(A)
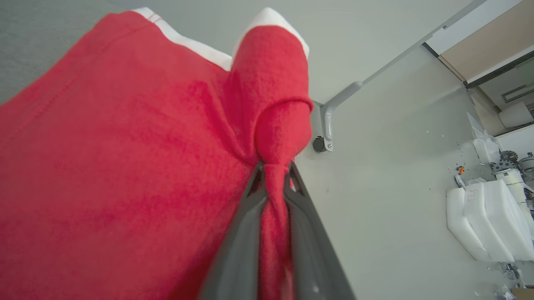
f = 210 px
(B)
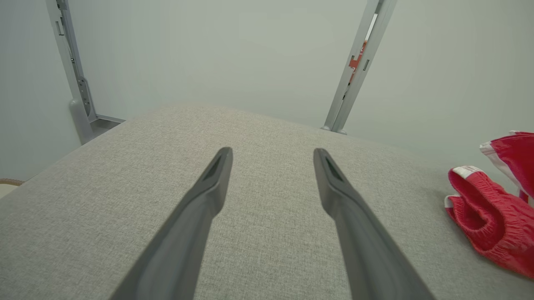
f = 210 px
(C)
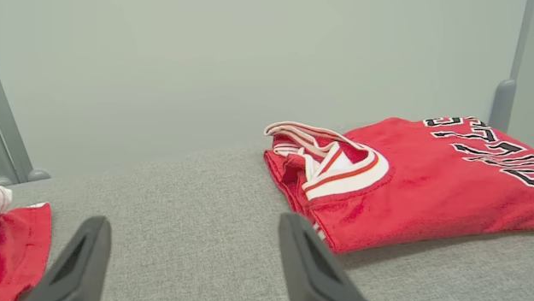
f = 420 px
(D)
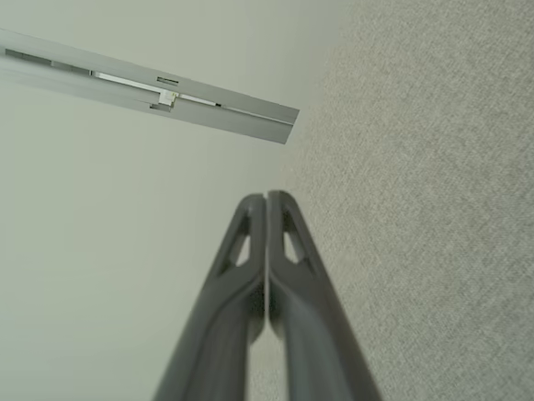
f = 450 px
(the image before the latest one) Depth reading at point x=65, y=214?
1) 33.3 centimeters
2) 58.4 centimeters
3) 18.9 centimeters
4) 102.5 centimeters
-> 1
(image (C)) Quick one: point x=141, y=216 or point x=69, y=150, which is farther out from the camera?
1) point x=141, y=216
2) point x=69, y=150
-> 2
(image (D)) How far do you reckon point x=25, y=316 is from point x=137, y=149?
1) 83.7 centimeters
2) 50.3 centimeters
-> 2
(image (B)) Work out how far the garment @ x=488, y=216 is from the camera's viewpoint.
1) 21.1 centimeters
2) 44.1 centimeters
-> 1
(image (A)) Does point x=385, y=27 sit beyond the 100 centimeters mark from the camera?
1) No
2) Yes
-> 1
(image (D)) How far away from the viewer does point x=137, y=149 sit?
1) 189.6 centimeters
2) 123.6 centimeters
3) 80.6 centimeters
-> 3
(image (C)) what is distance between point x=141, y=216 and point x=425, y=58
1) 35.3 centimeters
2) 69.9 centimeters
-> 2
